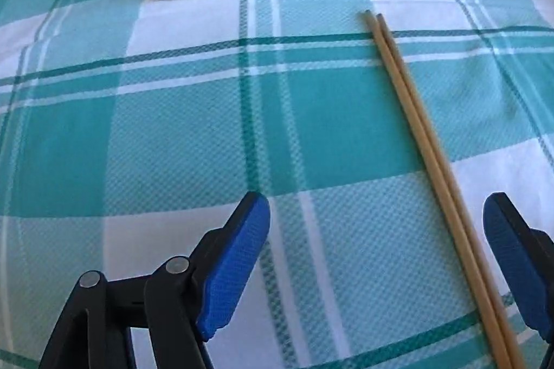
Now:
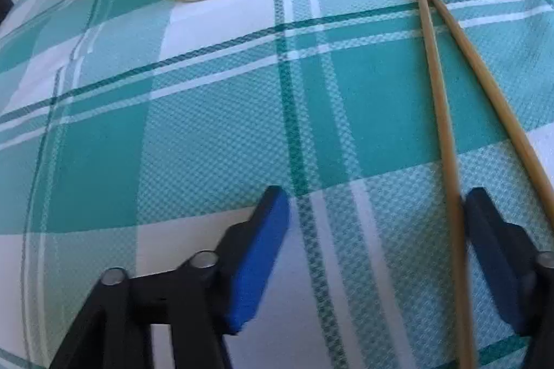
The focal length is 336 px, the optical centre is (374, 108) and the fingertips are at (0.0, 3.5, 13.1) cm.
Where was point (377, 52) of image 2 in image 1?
[328, 77]
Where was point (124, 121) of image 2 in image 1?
[90, 113]
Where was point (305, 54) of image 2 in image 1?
[264, 71]
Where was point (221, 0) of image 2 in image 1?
[189, 3]
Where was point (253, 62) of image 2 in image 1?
[216, 72]
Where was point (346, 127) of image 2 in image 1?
[297, 143]
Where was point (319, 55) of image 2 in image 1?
[277, 74]
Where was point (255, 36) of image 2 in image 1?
[219, 46]
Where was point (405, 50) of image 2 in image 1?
[352, 78]
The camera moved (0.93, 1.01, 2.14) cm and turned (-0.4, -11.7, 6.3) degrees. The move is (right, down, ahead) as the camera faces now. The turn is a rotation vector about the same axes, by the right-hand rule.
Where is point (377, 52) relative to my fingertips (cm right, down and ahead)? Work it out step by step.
Same point in image 1: (328, 77)
Lens distortion: small
Without the rotation = (328, 77) rotated by (0.4, 11.7, -6.3) degrees = (394, 76)
Shift in y = 76 - 52 = 24 px
Pixels from centre = 76 - 108 = -32 px
Depth = (focal length × move down - pixels from centre × move ahead) / shift = (336 × 1.01 - (-32) × 2.14) / 24 = (339.36 - (-68.48)) / 24 = 407.84 / 24 = 17.0 cm
Right of the camera = (x - centre x) × depth / focal length = (377 - 374) × 17.0 / 336 = 0.2 cm
Down from the camera = (y - centre y) × depth / focal length = (52 - 108) × 17.0 / 336 = -2.8 cm
Offset = (right, down, depth) - fingertips = (0.2, -2.8, 17.0) - (0.0, 3.5, 13.1) = (0.2, -6.3, 3.9) cm
Between the fingers? no
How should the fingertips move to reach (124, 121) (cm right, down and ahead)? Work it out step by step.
Same point in image 1: (90, 113)
Lens distortion: too large to triangulate
Depth by eye ≈ 14.3 cm
Right of the camera ≈ -13.4 cm
Down from the camera ≈ 0.7 cm
Offset = (right, down, depth) - fingertips = (-13.4, 0.7, 14.3) - (0.0, 3.5, 13.1) = (-13.4, -2.8, 1.2) cm
Between the fingers? no
